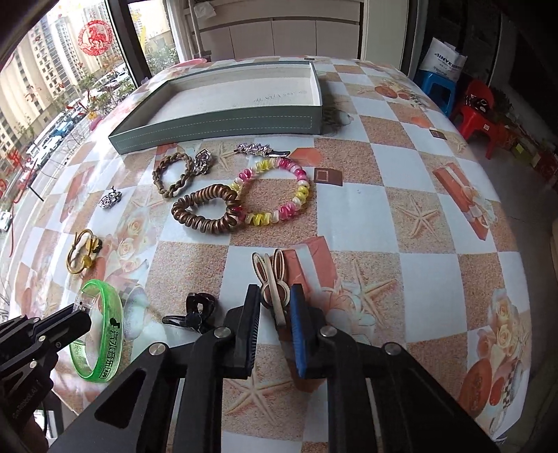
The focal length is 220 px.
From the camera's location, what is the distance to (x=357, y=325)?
0.12 m

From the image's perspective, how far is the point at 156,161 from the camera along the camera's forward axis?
0.22m

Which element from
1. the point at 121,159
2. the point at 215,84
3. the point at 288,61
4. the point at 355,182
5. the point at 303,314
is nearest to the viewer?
the point at 303,314

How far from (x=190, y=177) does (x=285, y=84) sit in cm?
23.9

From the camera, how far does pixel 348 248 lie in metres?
0.15

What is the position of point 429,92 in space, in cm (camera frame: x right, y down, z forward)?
(113.1, -105.1, 95.9)

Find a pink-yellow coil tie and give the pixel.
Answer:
[279, 192]

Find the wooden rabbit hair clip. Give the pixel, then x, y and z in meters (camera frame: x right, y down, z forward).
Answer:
(272,282), at (-0.001, 0.028, 0.134)

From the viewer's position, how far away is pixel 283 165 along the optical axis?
0.19 m

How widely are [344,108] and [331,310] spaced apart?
0.26 m

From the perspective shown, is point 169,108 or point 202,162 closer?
point 202,162

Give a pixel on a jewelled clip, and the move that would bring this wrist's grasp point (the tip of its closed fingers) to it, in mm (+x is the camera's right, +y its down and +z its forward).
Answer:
(260, 149), offset (-14, -123, 67)

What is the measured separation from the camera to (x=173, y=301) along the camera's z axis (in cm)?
13.9

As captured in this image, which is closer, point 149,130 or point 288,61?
point 149,130

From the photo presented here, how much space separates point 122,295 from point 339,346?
0.546 feet

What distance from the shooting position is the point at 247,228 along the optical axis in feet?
0.54

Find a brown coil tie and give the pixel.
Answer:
(206, 211)

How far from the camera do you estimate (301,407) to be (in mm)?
99

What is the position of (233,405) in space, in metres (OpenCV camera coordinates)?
(-0.025, 0.104, 0.102)

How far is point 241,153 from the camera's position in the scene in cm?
20.9

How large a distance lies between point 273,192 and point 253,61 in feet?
1.52
